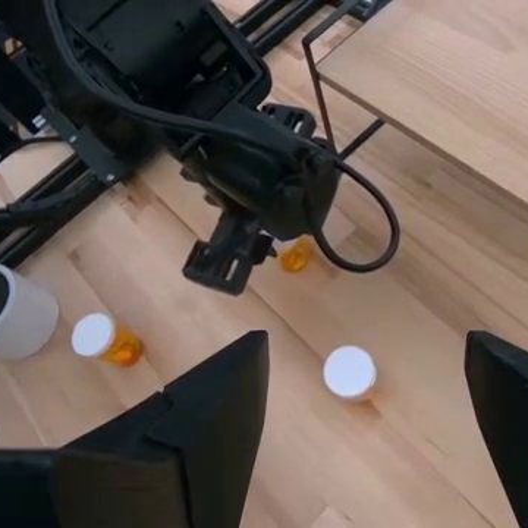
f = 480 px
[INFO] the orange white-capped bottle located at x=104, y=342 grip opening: 4.3cm
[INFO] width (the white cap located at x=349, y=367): 4.5cm
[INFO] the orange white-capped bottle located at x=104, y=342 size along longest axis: 7.4cm
